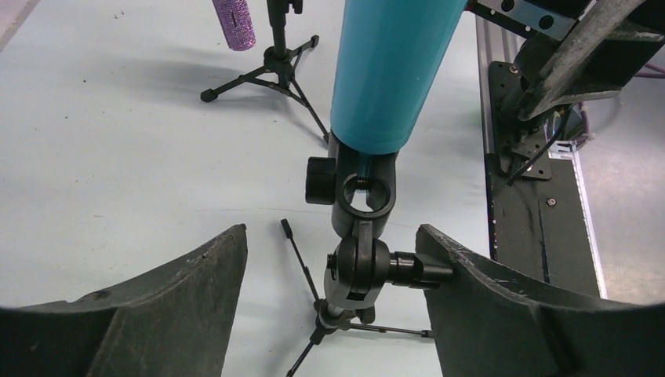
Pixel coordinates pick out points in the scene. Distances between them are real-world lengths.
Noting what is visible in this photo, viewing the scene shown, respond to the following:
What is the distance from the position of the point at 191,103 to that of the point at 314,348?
1.165 ft

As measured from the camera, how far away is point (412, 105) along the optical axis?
10.7cm

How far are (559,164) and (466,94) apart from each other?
0.160 m

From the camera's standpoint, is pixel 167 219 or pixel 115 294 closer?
pixel 115 294

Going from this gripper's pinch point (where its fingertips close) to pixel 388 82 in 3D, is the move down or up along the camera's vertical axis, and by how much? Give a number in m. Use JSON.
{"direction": "up", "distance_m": 0.050}

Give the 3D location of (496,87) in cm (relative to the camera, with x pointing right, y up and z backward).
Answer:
(24.1, 15.1, -50.0)

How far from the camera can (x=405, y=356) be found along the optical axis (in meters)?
0.349

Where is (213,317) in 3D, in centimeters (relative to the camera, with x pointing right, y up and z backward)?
(-3.8, -4.0, -10.5)

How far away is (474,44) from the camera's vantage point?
0.550 m

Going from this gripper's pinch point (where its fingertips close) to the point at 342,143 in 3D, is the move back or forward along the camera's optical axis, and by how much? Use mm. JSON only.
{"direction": "back", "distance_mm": 27}

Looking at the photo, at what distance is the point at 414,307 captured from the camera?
370mm

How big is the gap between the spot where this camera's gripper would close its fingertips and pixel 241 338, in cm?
25.8

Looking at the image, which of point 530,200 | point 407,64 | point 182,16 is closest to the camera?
point 407,64

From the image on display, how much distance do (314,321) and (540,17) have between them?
321 mm

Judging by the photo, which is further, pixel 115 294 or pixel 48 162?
pixel 48 162

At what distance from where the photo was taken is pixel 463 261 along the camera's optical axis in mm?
98

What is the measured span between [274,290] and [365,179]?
28.4 centimetres

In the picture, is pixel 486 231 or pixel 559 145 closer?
pixel 486 231

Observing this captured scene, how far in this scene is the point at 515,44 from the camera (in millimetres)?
553

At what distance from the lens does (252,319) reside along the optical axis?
0.355m

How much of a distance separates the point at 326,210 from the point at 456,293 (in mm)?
316

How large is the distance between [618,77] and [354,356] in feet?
1.041

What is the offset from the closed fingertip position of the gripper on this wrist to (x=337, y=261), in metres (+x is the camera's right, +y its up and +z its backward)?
(0.002, -0.004, 0.045)

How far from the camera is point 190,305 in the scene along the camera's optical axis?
0.089 metres

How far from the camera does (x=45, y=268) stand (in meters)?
0.364

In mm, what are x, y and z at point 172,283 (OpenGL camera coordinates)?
(-40, -23, -82)

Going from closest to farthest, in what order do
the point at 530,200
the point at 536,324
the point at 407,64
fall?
the point at 536,324, the point at 407,64, the point at 530,200
